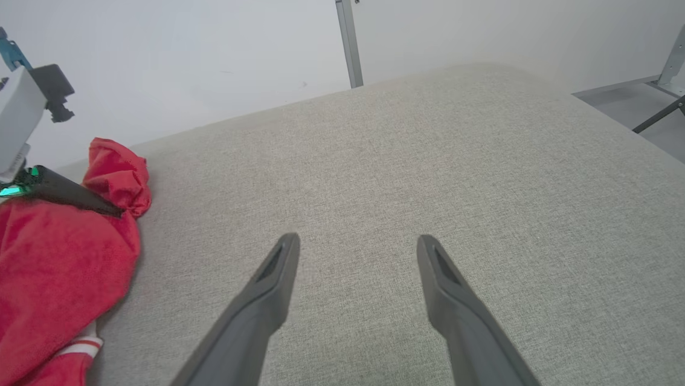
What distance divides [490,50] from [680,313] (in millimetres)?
763

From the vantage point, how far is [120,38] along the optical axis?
21.63 inches

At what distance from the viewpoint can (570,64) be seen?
813mm

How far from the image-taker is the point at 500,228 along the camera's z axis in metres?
0.226

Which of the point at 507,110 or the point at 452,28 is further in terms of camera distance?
the point at 452,28

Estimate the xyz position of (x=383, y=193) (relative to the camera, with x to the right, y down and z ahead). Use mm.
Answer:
(37, 1, 271)

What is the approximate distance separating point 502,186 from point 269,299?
23.7 centimetres

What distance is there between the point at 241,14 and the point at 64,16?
301mm

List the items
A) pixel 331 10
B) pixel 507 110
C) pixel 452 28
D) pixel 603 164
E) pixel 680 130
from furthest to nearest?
1. pixel 680 130
2. pixel 452 28
3. pixel 331 10
4. pixel 507 110
5. pixel 603 164

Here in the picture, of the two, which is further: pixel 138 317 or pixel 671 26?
pixel 671 26

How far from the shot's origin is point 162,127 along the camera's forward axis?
666 mm

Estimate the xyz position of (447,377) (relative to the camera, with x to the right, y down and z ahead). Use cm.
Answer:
(6.1, 10.7, 17.0)

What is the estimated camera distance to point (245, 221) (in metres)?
0.276

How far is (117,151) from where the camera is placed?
0.314 m

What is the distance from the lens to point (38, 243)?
8.14 inches

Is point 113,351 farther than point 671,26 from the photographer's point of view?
No

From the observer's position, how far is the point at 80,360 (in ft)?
0.659

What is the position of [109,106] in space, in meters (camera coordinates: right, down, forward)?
(-0.478, -0.178, 0.618)

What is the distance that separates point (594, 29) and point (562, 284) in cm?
93.2

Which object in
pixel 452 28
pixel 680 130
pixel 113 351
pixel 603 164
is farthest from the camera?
pixel 680 130

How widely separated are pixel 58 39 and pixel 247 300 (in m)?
0.730

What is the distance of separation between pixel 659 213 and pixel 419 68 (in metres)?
0.640

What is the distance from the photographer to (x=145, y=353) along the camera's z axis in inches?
8.33
